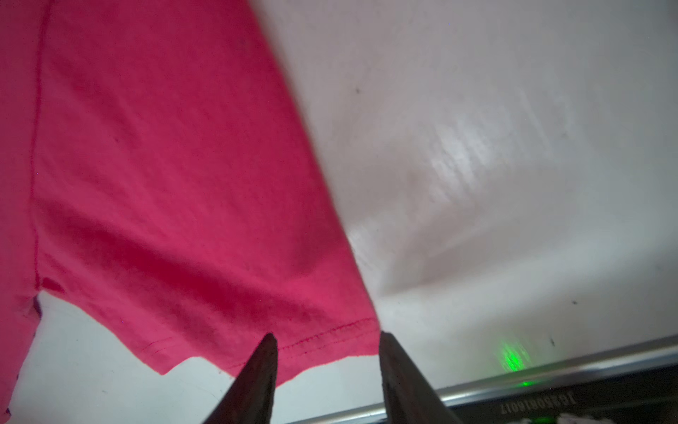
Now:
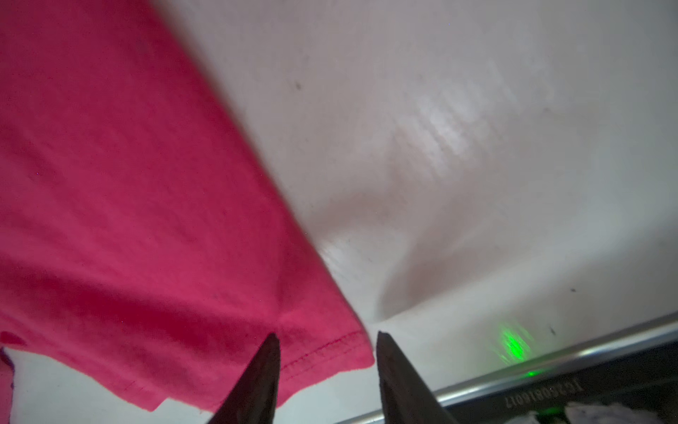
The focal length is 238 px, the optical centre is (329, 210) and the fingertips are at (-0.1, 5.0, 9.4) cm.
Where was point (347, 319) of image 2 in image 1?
[363, 305]
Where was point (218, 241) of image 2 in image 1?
[261, 216]
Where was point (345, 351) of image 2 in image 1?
[357, 335]
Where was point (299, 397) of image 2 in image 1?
[310, 374]
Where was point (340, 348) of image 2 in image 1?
[353, 331]
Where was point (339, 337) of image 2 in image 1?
[353, 321]
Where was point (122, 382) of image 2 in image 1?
[141, 342]
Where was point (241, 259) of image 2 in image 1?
[277, 235]
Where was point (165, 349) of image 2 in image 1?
[198, 309]
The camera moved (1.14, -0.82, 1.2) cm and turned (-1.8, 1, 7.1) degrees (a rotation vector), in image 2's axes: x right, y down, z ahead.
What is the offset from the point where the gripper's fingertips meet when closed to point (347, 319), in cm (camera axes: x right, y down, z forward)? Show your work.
In image 1: (363, 305)
Lens distortion: small
With the camera's turn undone = (363, 305) rotated by (1.8, -1, -7.1) degrees = (369, 292)
Shift in y = 292 - 319 = -27 px
Pixels from centre = 292 - 210 = 82 px
Depth = (focal length · move down - pixels from centre · move ahead) / shift = (238 · (-0.82) - 82 · 1.2) / (-27) = (-195.16 - 98.4) / (-27) = -293.56 / (-27) = 10.9 cm
Right of the camera ≈ 0.9 cm
Down from the camera ≈ 4.7 cm
From the fingertips = (right, down, depth) - fingertips = (0.9, 4.7, 10.9) - (-0.1, 5.0, 9.4) = (1.0, -0.3, 1.5) cm
Would the fingertips close on that exact spot? maybe
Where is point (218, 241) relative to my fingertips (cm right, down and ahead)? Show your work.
In image 1: (261, 216)
Lens distortion: small
With the camera's turn undone = (261, 216) rotated by (1.8, -1, -7.1) degrees = (257, 217)
Shift in x = 257 - 218 = 39 px
Pixels from centre = 257 - 329 = -72 px
Depth = (focal length · move right - pixels from centre · move ahead) / shift = (238 · 1.14 - (-72) · 1.2) / 39 = (271.32 - (-86.4)) / 39 = 357.72 / 39 = 9.2 cm
Right of the camera = (x - centre x) · depth / focal length = (218 - 329) · 9.2 / 238 = -4.3 cm
Down from the camera = (y - centre y) · depth / focal length = (241 - 210) · 9.2 / 238 = 1.2 cm
From the fingertips = (right, down, depth) - fingertips = (-4.3, 1.2, 9.2) - (-0.1, 5.0, 9.4) = (-4.2, -3.8, -0.2) cm
Would the fingertips close on that exact spot? no
